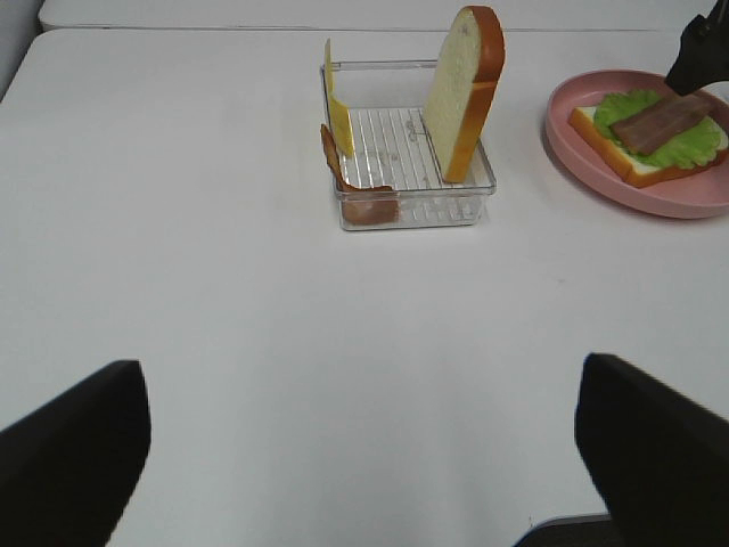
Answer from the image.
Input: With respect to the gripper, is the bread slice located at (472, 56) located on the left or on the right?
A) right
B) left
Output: A
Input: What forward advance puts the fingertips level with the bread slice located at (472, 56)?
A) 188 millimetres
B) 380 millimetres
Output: B
